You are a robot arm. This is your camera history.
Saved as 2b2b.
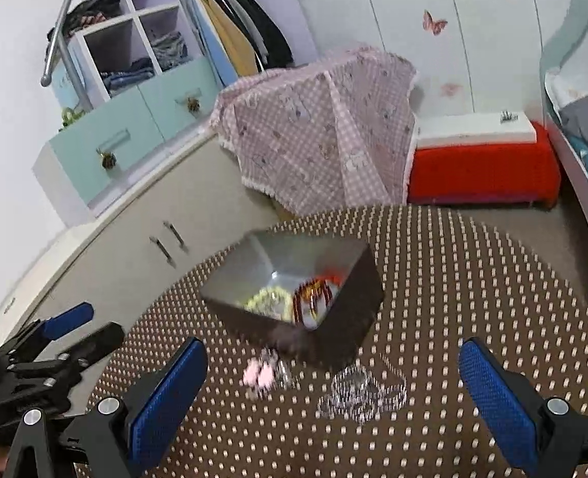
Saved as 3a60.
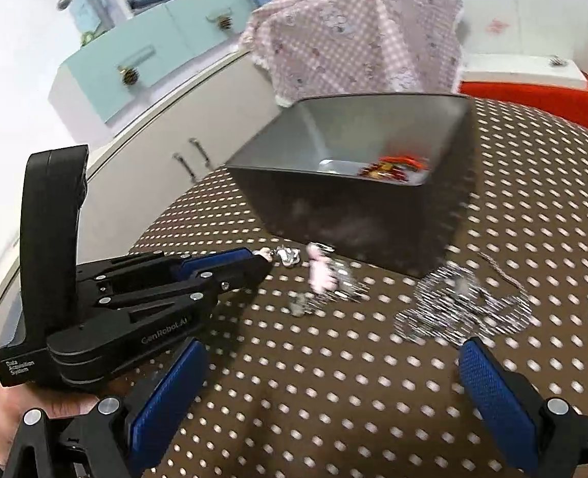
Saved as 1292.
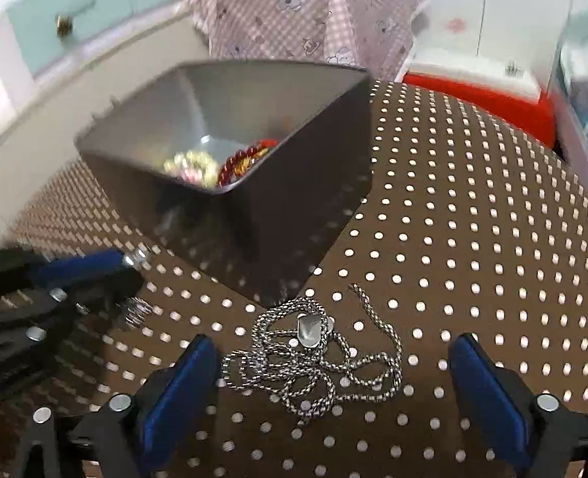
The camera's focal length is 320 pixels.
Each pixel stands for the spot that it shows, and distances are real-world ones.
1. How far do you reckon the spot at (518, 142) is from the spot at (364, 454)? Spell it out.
Nine inches
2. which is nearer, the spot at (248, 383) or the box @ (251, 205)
The box @ (251, 205)
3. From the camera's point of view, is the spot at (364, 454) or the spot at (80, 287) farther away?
The spot at (80, 287)
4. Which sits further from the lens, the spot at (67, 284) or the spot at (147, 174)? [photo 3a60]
The spot at (147, 174)
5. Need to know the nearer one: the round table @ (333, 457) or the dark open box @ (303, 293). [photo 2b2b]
The round table
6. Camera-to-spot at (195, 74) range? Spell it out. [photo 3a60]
Thirty-five inches
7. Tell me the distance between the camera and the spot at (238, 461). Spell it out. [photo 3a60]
Five inches
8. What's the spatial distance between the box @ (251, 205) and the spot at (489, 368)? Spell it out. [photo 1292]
Three inches
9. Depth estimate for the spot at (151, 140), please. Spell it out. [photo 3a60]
Thirty inches
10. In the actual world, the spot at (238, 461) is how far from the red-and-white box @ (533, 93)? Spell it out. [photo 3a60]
Fifty-four inches
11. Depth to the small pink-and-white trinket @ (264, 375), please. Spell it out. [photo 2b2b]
Ten inches
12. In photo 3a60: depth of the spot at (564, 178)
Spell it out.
Six inches
